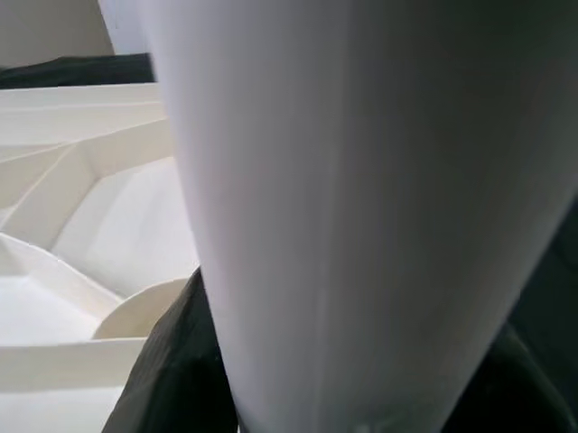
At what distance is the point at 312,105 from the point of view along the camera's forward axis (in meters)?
0.040

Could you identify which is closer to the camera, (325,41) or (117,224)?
(325,41)

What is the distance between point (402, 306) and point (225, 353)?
0.100 ft

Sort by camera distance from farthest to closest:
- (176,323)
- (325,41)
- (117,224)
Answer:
1. (117,224)
2. (176,323)
3. (325,41)

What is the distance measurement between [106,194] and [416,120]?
29.6 cm

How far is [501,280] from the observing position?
5.6 centimetres

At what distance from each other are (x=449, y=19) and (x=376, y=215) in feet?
0.073

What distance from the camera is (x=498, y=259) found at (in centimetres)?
5.3

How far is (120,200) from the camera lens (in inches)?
11.11

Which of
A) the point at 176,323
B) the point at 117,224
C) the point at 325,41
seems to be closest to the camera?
the point at 325,41

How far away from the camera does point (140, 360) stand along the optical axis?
6.1 cm

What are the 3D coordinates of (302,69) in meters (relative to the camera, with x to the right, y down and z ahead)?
(0.001, -0.015, 0.039)

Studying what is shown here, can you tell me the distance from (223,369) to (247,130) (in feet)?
0.138

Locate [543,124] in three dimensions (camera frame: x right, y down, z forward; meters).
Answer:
(0.030, -0.010, 0.043)

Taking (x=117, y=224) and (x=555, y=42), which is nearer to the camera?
(x=555, y=42)

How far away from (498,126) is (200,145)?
0.037m

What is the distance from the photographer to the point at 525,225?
0.172 feet

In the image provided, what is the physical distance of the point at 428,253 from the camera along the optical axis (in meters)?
0.048

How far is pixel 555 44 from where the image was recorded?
3.9cm

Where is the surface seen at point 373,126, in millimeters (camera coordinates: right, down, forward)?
(9, -9, 40)

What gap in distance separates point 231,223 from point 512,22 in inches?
1.58

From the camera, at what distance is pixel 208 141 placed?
0.049 metres
